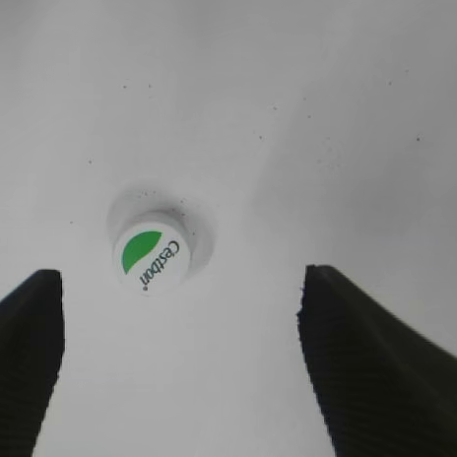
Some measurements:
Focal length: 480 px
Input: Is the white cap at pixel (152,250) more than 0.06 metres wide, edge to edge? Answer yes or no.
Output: no
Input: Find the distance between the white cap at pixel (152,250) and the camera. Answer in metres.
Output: 0.186 metres
